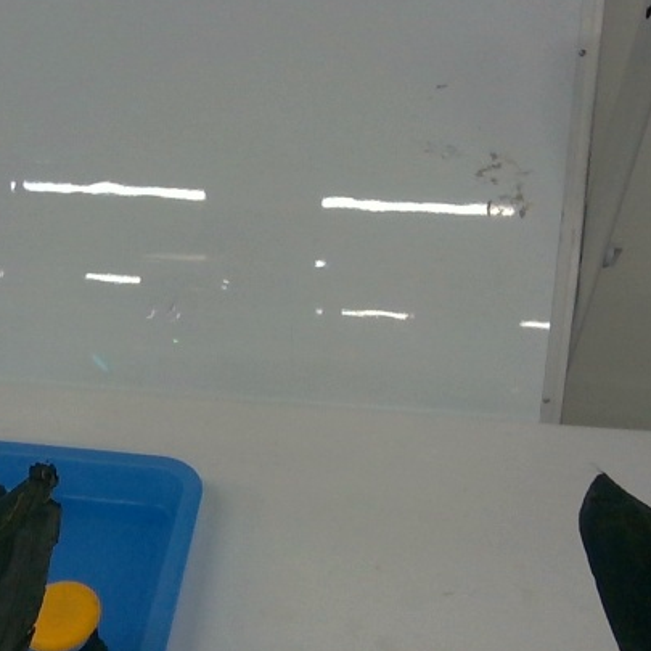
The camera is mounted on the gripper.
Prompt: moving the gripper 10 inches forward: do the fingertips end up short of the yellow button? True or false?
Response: false

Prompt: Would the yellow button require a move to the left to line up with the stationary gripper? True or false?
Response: false

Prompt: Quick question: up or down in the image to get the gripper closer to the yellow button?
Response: down

